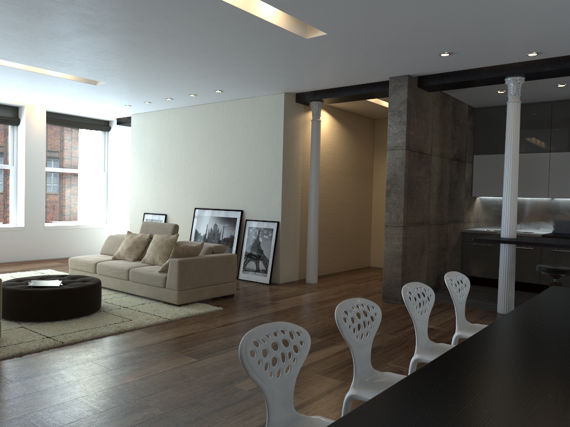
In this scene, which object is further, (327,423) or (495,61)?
(495,61)

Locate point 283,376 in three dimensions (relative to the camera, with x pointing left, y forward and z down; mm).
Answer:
(6, 1975, 652)

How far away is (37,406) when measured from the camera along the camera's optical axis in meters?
3.11

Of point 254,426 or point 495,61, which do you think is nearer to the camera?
point 254,426

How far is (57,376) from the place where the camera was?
3.63m

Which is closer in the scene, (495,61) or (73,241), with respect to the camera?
(495,61)

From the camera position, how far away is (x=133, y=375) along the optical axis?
368 centimetres

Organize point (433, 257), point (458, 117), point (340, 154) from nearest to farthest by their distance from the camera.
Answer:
point (433, 257)
point (458, 117)
point (340, 154)

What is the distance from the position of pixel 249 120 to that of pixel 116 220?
184 inches

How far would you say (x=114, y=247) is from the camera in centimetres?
766

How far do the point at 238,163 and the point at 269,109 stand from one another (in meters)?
1.06

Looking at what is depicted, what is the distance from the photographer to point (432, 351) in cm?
304

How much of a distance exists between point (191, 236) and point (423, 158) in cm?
430

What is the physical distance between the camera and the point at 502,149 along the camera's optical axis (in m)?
8.22

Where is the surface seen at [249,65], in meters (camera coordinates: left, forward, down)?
(0.44, 6.16, -1.85)

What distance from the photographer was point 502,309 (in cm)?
608

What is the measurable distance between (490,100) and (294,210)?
3597 mm

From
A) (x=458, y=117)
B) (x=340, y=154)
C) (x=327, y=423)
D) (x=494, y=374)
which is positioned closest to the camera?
(x=494, y=374)

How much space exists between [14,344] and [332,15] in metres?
4.02

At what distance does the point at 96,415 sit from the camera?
9.85 ft

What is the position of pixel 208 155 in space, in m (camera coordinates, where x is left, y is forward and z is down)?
(1.35, 8.73, -1.03)

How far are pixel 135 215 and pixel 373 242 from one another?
4.87 metres

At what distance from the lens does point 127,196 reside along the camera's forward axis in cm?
1128
